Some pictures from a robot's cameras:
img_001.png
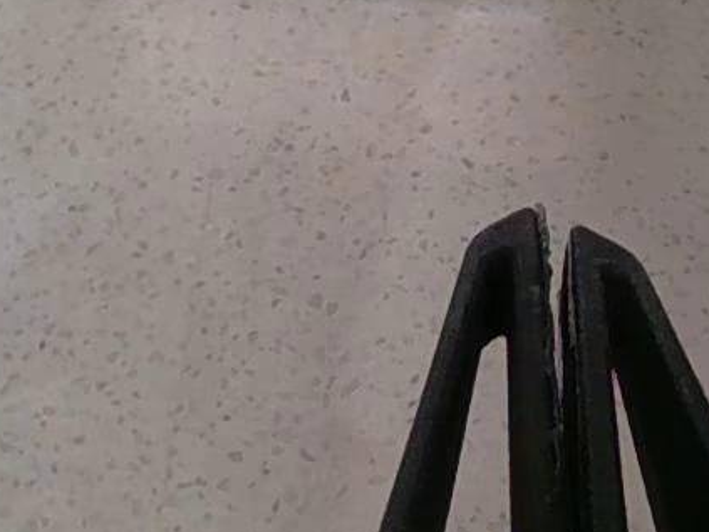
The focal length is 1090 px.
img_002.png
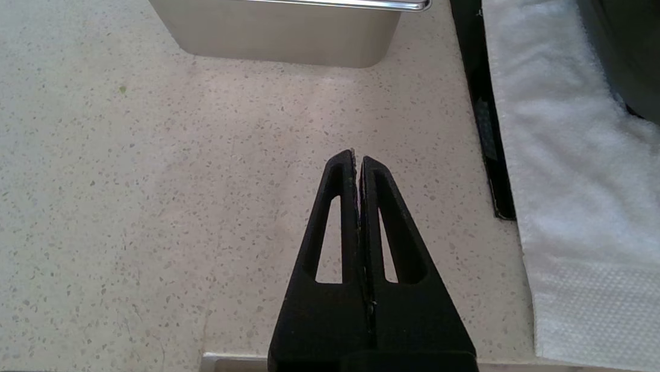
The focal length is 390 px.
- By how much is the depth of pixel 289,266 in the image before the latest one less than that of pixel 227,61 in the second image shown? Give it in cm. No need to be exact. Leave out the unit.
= 5
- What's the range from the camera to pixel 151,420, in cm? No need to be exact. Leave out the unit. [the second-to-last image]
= 29
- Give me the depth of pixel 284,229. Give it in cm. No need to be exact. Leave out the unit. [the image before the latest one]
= 32
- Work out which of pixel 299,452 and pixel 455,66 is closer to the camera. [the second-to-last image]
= pixel 299,452
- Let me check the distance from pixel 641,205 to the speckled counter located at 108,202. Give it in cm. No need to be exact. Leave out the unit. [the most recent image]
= 40
